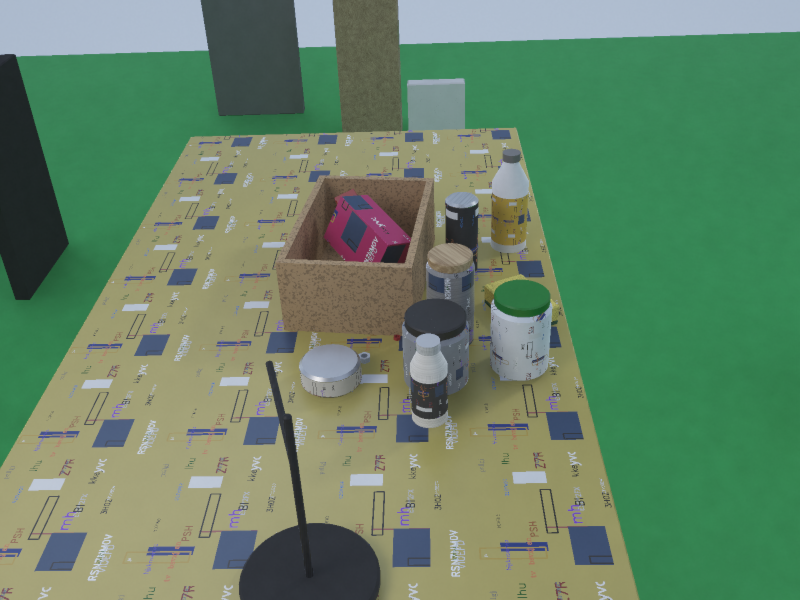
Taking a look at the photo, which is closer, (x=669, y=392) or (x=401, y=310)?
(x=401, y=310)

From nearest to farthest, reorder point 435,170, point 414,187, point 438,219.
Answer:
point 414,187
point 438,219
point 435,170

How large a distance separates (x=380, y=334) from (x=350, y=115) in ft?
9.721

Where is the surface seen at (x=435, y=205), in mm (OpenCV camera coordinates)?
(68, -182, 1637)

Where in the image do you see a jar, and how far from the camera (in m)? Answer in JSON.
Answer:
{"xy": [520, 330], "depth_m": 1.124}

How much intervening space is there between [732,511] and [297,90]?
3194mm

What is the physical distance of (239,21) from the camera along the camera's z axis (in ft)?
14.154

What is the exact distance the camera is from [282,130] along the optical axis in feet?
14.383

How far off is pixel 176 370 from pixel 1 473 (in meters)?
0.266

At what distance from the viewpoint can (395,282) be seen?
1.227 metres

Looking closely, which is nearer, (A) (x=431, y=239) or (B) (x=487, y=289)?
(B) (x=487, y=289)

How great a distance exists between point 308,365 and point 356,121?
308.5 cm

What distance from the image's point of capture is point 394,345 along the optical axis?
1.259 meters

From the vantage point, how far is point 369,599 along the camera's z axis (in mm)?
869

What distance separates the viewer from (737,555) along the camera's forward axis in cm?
201.7

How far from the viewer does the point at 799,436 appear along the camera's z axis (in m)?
2.349

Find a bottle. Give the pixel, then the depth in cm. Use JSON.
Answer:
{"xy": [429, 383], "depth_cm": 106.4}

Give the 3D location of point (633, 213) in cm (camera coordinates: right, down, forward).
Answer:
(95.4, -35.4, 348.2)

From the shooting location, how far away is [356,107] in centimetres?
406.3
